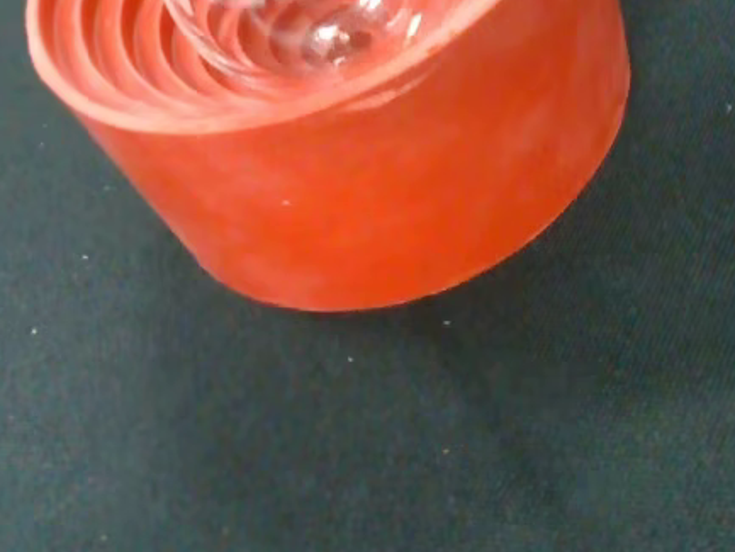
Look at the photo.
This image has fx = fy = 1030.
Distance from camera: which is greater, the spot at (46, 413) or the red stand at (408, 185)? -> spot at (46, 413)
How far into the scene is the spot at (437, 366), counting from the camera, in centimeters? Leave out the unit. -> 16.7
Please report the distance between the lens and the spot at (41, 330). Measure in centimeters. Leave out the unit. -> 19.8
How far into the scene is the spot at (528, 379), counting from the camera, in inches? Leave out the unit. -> 6.3
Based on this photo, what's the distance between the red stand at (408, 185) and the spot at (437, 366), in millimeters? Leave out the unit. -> 32
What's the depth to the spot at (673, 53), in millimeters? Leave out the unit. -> 185
